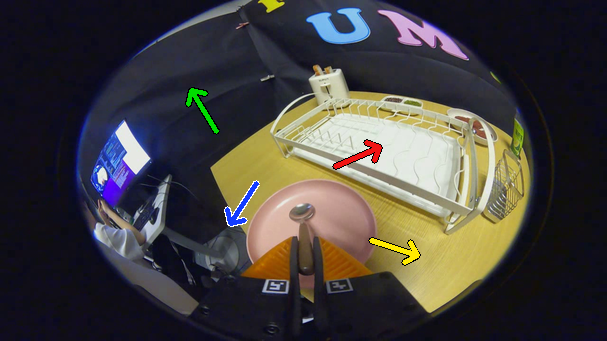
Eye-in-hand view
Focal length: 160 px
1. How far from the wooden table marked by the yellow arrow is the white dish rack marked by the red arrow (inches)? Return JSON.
{"estimate_in": 10.1}
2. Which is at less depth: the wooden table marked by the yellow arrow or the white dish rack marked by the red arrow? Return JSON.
{"estimate": "wooden table"}
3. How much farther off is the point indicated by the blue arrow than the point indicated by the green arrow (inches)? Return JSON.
{"estimate_in": 23.3}
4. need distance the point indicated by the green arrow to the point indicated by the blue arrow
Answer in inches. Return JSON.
{"estimate_in": 46.8}
